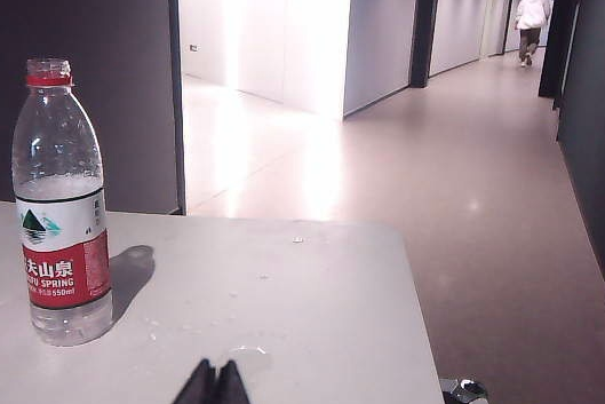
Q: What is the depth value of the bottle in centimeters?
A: about 38 centimeters
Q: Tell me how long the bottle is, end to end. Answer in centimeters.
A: about 23 centimeters
